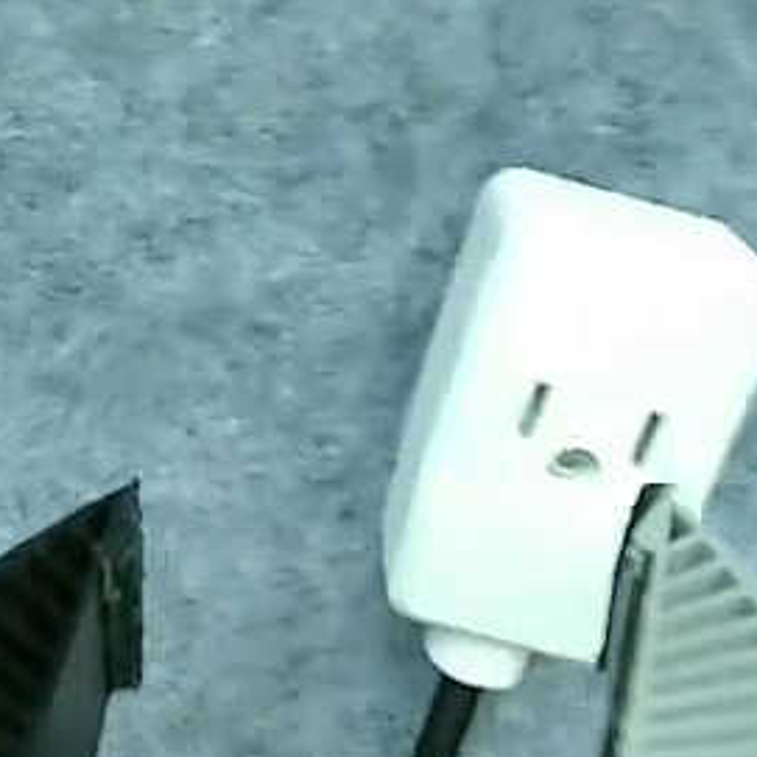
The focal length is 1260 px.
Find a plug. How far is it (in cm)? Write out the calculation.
Pixel: (610, 322)
Edges: (414, 391), (707, 492)
Apparent size = sqrt((707 - 414)^2 + (492 - 391)^2) = 310 px
True size: about 3.2 cm
Distance from the camera = focal length * true size / apparent size = 1260 * 3.2 / 310 = 13.0 cm
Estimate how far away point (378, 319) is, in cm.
14.9
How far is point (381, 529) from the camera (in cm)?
15.6
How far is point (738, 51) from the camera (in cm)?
14.1
